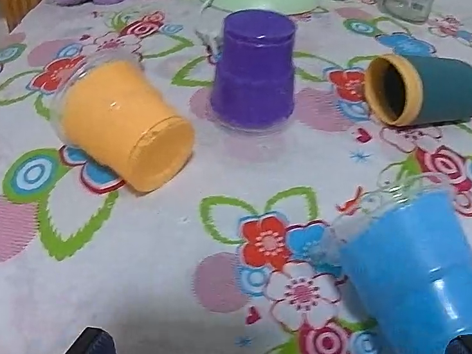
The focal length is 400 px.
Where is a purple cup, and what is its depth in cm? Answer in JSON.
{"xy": [253, 70], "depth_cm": 26.4}
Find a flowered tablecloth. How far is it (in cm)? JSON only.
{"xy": [157, 283], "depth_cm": 21.0}
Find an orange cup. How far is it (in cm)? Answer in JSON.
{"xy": [123, 123], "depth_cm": 21.7}
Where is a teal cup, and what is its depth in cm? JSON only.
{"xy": [426, 89], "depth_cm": 29.3}
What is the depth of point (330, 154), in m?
0.296
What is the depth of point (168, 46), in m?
0.389
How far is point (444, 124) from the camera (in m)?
0.345
